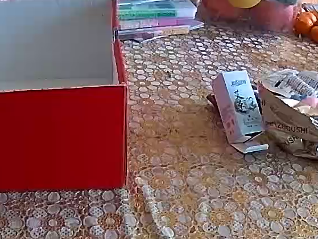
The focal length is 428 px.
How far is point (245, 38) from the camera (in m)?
0.676
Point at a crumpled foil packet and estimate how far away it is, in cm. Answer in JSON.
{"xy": [298, 119], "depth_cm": 39.7}
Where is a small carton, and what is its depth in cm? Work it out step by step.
Pixel: (238, 110)
Opposite edges: (227, 71), (248, 154)
Size in the image = sqrt((248 - 227)^2 + (154 - 71)^2) = 86 px
True size ≈ 8.9 cm
Distance from the camera = focal length * true size / size in the image = 428 * 8.9 / 86 = 44.3 cm
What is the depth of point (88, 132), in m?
0.338
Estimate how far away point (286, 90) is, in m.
0.530
